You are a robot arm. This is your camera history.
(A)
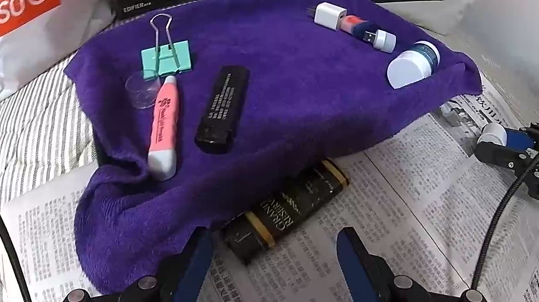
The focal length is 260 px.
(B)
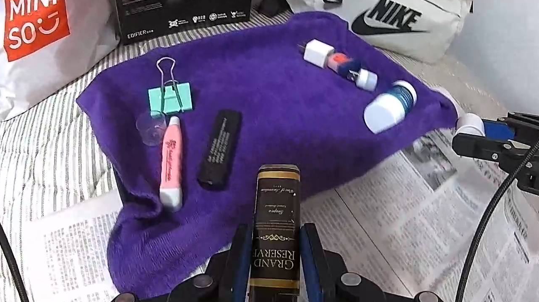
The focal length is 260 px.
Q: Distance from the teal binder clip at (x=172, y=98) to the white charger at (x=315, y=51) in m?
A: The white charger at (x=315, y=51) and the teal binder clip at (x=172, y=98) sit about 0.179 m from each other.
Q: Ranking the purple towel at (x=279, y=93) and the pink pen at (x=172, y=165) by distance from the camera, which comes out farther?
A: Between the purple towel at (x=279, y=93) and the pink pen at (x=172, y=165), the more distant from the lens is the purple towel.
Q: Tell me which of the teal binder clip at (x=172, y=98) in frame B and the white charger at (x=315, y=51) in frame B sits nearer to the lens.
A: Between the teal binder clip at (x=172, y=98) in frame B and the white charger at (x=315, y=51) in frame B, the one more in the foreground is the teal binder clip.
